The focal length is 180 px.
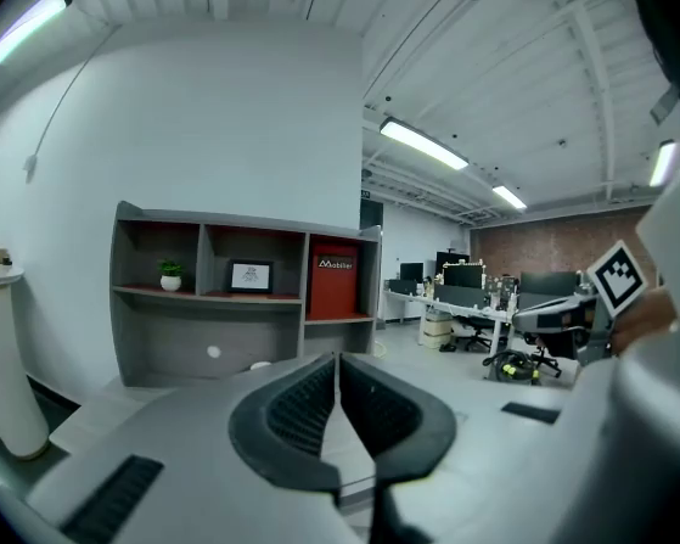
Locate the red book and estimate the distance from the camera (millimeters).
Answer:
(335, 287), 678 millimeters

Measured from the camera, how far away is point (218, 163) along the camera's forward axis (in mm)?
550

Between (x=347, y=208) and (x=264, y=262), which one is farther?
(x=347, y=208)

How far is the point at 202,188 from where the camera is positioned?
1.762 ft

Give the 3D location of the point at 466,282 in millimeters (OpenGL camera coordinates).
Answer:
(1694, -161, -2193)

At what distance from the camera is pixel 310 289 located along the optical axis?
650 millimetres

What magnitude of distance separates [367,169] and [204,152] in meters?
2.375

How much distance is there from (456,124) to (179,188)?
8.915 ft

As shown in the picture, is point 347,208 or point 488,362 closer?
point 347,208

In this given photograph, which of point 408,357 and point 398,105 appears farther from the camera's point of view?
point 408,357

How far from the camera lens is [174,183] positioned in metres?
0.495

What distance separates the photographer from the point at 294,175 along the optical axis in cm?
66.0

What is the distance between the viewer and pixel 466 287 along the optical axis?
213.8 centimetres

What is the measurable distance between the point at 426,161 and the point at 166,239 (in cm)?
326.9

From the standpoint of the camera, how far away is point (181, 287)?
0.496 m

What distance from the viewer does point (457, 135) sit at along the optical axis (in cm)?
179.1

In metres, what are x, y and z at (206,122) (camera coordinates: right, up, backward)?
(-0.547, 0.608, -0.510)

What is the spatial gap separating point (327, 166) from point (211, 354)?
0.882m
